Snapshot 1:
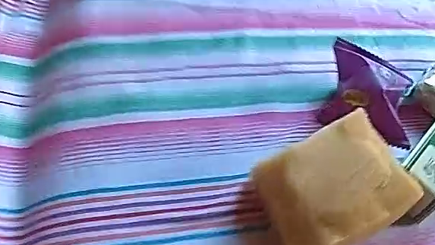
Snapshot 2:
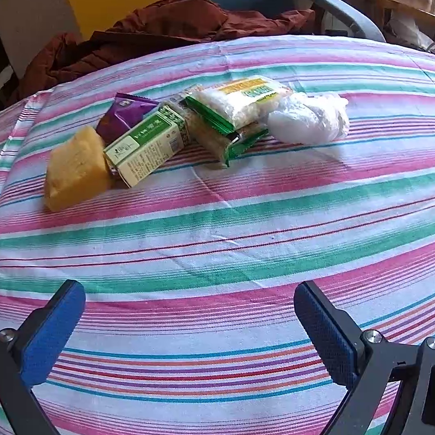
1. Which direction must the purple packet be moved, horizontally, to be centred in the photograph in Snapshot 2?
right
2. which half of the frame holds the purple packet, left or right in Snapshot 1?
right
